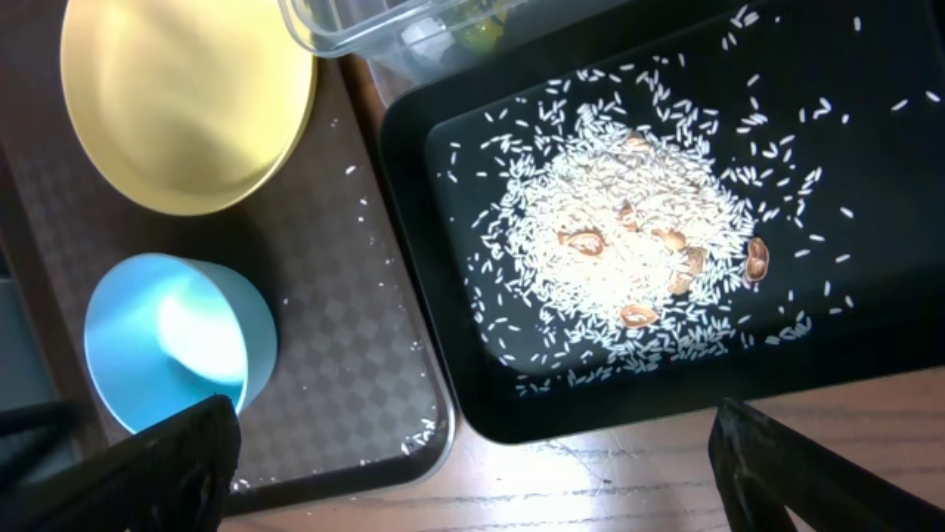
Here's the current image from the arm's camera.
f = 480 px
Of the black tray @ column 871, row 67 and the yellow plate @ column 188, row 73, the object located farther from the end-effector's fingertips is the yellow plate.
Considering the brown tray @ column 349, row 405 and the cup, the object farther from the gripper's fingertips is the cup.
